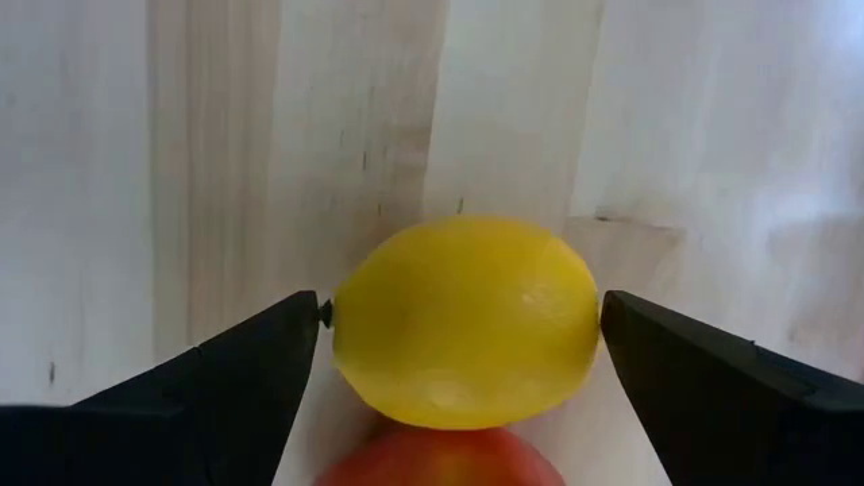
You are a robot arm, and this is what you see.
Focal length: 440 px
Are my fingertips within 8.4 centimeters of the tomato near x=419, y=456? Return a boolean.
true
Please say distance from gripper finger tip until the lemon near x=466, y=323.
0.020 meters
